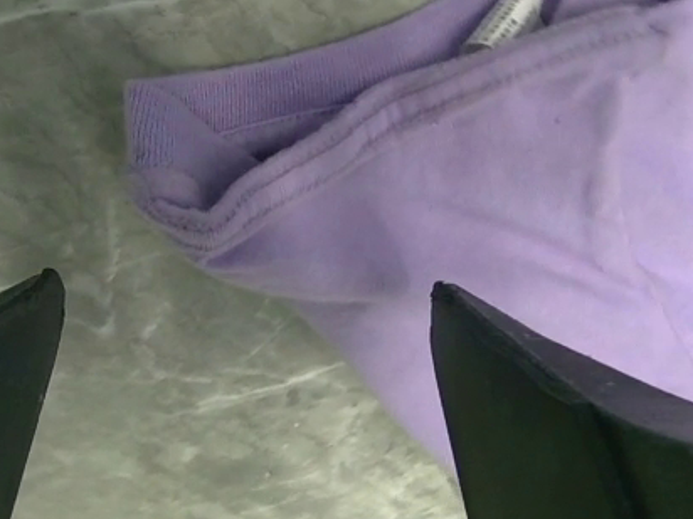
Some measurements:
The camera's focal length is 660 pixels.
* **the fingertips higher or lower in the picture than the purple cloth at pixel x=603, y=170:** lower
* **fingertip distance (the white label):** 91 millimeters
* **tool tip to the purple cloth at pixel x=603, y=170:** 109 millimeters
